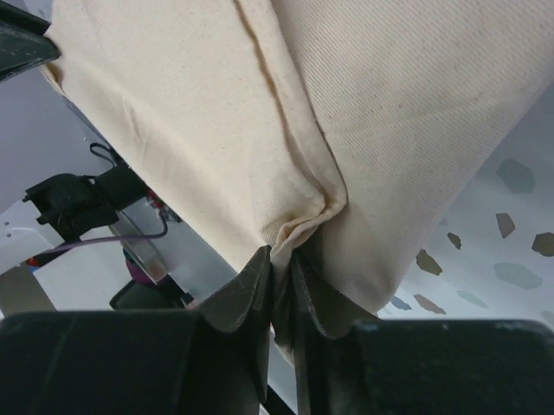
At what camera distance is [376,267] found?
128mm

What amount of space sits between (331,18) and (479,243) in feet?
0.41

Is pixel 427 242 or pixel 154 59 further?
pixel 427 242

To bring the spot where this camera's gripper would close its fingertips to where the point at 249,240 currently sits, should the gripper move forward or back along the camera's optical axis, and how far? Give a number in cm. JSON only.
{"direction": "forward", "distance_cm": 2.2}

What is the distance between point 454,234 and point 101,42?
0.701 feet

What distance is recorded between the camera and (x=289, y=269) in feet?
0.41

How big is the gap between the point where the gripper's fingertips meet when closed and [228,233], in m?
0.04

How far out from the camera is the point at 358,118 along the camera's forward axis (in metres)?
0.11

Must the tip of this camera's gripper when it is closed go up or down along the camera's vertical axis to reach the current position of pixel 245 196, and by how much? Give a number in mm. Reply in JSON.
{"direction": "up", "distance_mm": 25}

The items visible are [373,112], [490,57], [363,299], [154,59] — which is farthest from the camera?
[154,59]

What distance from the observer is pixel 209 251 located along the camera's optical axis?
0.53m

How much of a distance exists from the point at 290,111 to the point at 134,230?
0.95m

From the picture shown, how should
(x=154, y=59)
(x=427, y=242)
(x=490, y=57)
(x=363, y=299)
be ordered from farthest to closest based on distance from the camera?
(x=427, y=242), (x=154, y=59), (x=363, y=299), (x=490, y=57)

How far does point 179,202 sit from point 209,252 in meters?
0.35

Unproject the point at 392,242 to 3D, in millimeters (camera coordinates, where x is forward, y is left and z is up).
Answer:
(122, -39, -11)

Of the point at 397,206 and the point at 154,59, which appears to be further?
the point at 154,59

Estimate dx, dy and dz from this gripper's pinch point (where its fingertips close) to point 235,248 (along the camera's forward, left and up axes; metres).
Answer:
(0.030, 0.024, -0.001)

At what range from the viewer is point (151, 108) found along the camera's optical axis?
0.19 m

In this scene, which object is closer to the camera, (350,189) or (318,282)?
(318,282)

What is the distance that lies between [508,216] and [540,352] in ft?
0.44

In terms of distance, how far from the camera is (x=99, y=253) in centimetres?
285.8

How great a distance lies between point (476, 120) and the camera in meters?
0.09

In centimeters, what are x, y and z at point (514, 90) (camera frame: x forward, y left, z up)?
(8.7, -6.0, 3.2)

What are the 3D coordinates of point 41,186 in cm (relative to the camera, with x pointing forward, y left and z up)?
(45.7, 32.8, 3.6)

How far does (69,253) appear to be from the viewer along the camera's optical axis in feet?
9.43

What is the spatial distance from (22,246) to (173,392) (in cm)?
52.1

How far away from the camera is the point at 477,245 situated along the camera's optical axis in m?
0.17
